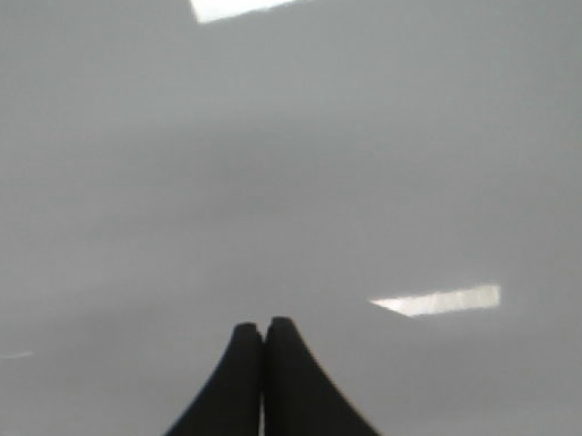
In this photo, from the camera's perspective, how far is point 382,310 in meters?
0.208

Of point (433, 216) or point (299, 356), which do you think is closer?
point (299, 356)

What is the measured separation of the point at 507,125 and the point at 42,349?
19.3 centimetres

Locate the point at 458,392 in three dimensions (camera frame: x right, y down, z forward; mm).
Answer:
(60, 63, 207)

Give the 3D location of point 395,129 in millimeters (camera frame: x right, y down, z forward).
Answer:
(38, -32, 206)

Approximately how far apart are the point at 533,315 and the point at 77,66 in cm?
19.1

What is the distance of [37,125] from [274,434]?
169 mm

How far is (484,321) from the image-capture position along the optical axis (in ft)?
0.678

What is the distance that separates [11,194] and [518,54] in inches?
7.70

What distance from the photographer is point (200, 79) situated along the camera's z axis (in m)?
0.207

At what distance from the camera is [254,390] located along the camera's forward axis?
0.086 m

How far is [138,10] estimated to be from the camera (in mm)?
207

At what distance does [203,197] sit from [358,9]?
0.090 metres

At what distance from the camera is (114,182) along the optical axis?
0.209 metres

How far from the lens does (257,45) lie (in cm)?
20.6

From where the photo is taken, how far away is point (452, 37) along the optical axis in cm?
20.5

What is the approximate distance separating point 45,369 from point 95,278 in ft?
0.133

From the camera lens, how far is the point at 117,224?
0.210m

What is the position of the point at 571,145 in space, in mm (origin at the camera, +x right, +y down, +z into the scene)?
(99, -26, 205)
